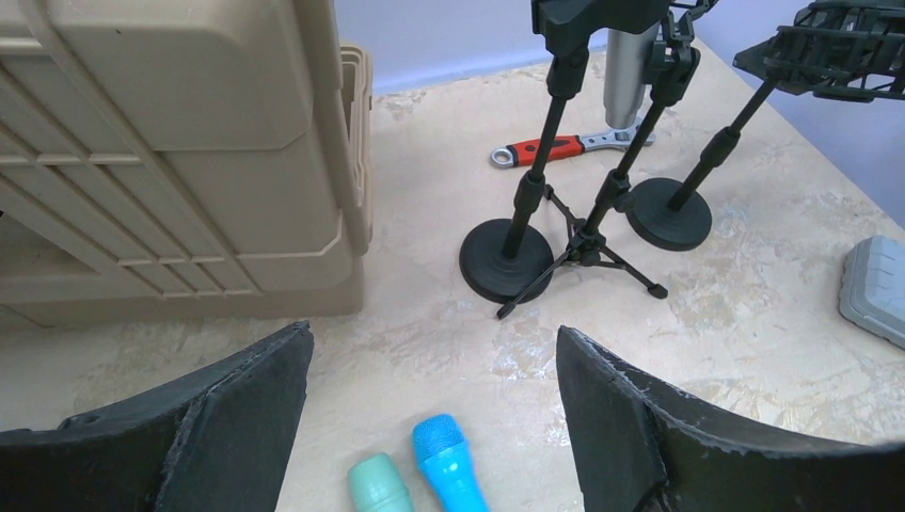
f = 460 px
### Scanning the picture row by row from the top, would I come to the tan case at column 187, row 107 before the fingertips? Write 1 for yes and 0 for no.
1

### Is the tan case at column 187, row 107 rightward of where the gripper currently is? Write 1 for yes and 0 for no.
0

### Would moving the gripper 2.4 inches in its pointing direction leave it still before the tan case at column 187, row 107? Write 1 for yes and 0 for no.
0

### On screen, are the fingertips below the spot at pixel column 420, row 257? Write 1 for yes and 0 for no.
1

